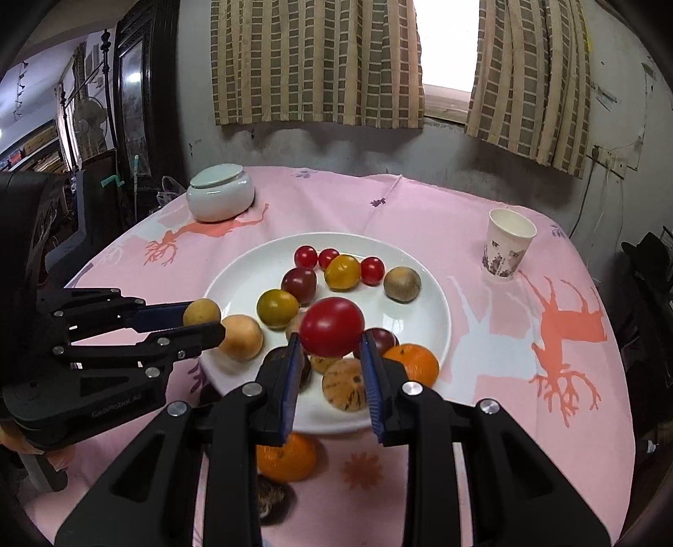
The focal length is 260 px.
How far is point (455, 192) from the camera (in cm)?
50.2
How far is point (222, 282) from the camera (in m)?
0.281
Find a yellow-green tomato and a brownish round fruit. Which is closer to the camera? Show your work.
Yellow-green tomato: pixel (278, 308), depth ≈ 24.1 cm
Brownish round fruit: pixel (402, 284), depth ≈ 27.2 cm
Comparison: 24.1 < 27.2
Answer: yellow-green tomato
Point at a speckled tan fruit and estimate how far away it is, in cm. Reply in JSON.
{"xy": [344, 384], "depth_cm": 17.6}
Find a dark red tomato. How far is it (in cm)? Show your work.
Position in the image: (300, 285)
Endpoints: (288, 271), (315, 296)
Size in the image = √((315 - 288)² + (296 - 271)²) = 37 px
Real size ≈ 3.9 cm
Distance = focal length · real size / size in the image = 260 · 3.9 / 37 = 27.4 cm
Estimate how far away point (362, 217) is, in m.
0.421
